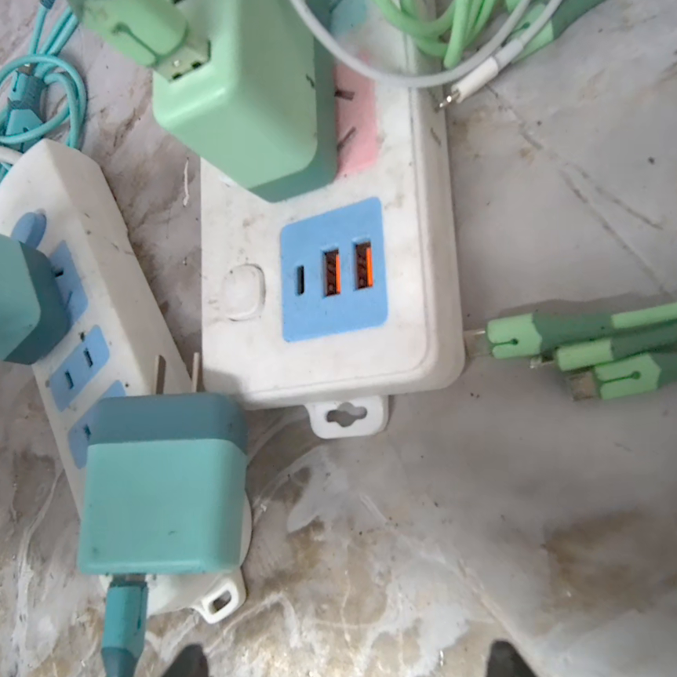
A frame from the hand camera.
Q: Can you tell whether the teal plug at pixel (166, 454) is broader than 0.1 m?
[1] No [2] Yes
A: 1
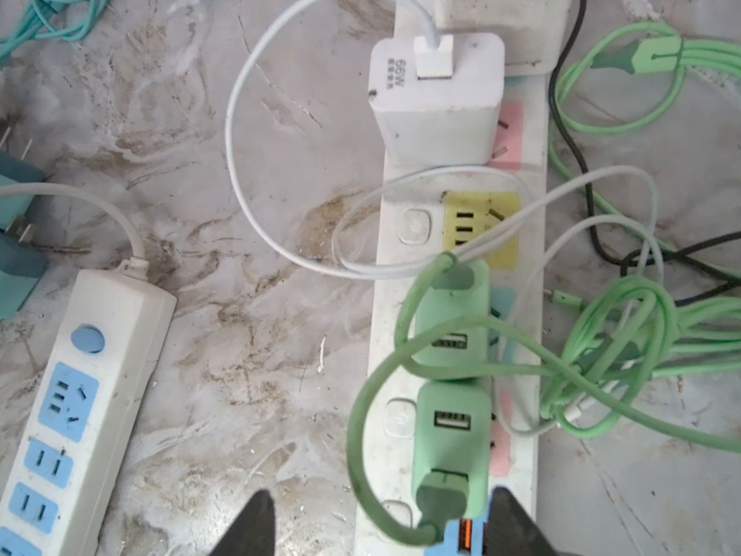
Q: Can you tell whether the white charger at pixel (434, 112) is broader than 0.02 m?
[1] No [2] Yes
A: 2
